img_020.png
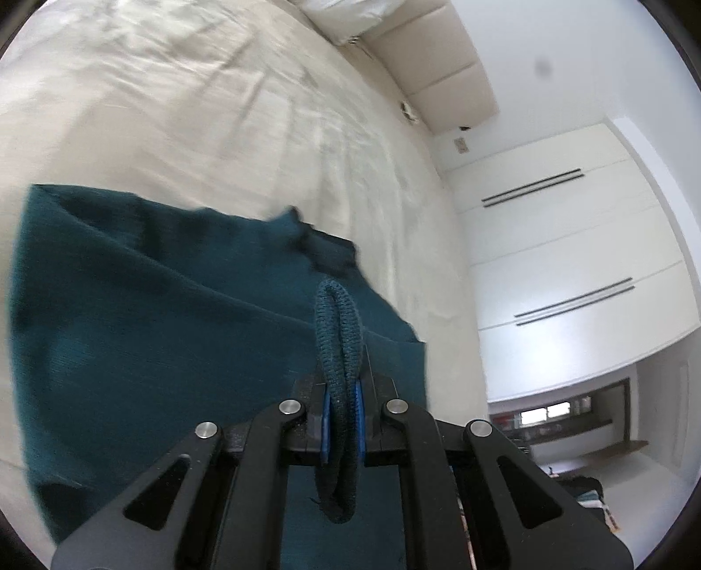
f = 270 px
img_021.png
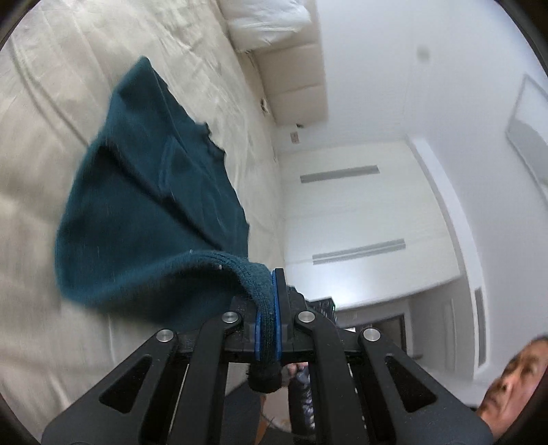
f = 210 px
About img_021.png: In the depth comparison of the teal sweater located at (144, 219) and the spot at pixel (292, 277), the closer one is the teal sweater located at (144, 219).
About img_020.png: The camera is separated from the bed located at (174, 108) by 16 centimetres.
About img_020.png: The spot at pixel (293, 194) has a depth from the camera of 29 centimetres.
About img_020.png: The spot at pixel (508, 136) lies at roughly 186 centimetres from the camera.
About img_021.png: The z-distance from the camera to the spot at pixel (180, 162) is 29 centimetres.
